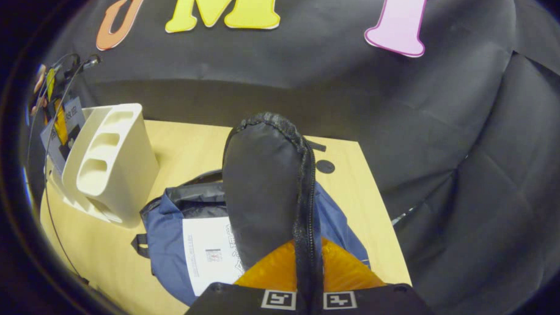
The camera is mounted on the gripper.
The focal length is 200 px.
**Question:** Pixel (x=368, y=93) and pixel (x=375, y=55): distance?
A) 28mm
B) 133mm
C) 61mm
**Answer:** B) 133mm

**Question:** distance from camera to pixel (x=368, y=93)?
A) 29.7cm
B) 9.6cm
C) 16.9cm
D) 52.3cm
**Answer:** D) 52.3cm

